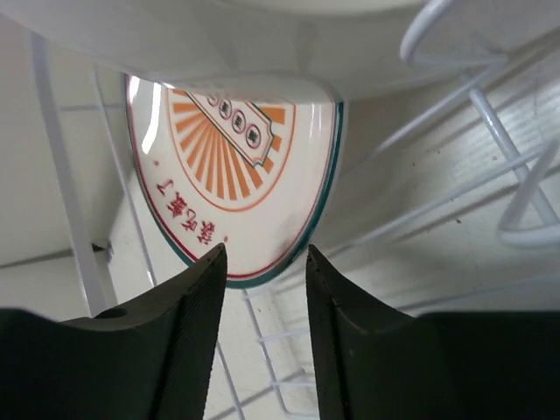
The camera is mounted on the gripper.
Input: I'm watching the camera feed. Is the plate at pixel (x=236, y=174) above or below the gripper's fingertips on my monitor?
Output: above
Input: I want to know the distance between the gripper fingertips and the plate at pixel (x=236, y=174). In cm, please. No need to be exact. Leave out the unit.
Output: 5
